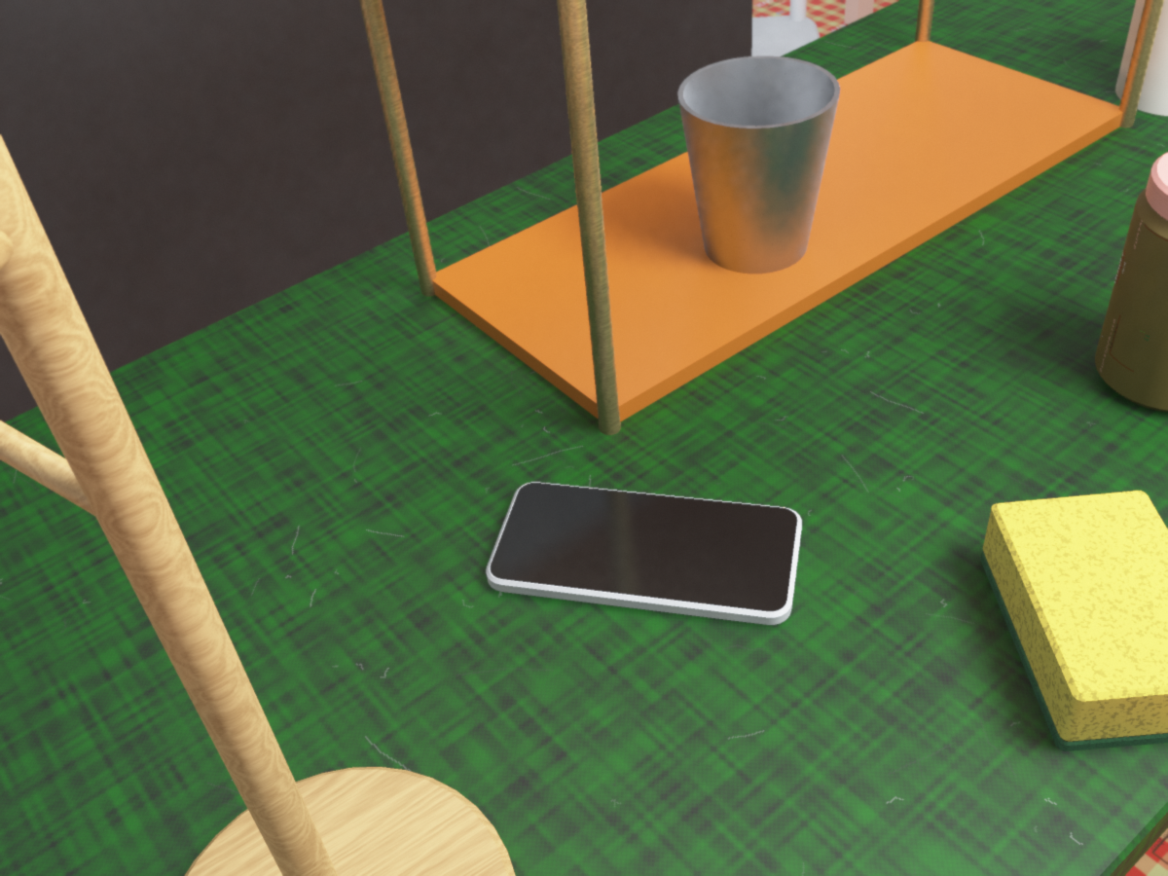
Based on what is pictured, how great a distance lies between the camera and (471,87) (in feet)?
3.901

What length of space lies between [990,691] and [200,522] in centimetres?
38.5

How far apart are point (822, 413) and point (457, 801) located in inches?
11.32

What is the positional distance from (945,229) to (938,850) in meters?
0.429

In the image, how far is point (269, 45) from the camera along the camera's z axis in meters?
1.028

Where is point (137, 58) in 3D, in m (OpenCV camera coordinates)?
(-0.370, -0.314, 0.961)

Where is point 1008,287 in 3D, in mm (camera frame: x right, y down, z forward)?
(250, -89, 683)

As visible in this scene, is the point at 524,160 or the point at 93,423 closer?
the point at 93,423

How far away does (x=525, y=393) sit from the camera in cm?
64.7

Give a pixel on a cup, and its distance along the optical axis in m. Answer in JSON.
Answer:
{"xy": [757, 164], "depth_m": 0.635}

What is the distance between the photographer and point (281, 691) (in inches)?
19.99

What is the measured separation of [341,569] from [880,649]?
9.98 inches

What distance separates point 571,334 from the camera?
66.6 cm

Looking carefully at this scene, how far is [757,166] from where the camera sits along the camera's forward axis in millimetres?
637

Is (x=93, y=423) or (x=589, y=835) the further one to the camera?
(x=589, y=835)

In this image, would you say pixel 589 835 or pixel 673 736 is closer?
pixel 589 835

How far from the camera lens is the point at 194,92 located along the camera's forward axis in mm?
1006

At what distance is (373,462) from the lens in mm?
615
